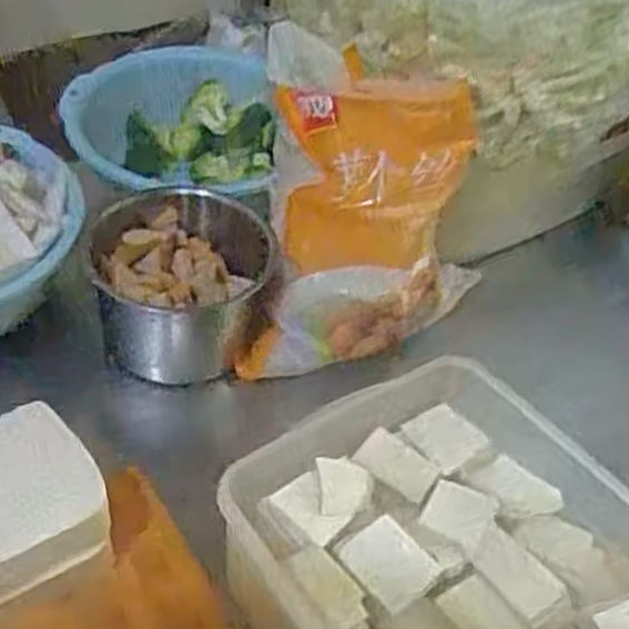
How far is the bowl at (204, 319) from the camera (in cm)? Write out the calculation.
Edges: (181, 186), (181, 387)
Physical size ≈ 15.2 cm
Apparent size = 387 − 186 = 201 px
Focal length ≈ 840 px
Depth = focal length × physical size / apparent size = 840 × 15.2 / 201 = 63.5 cm
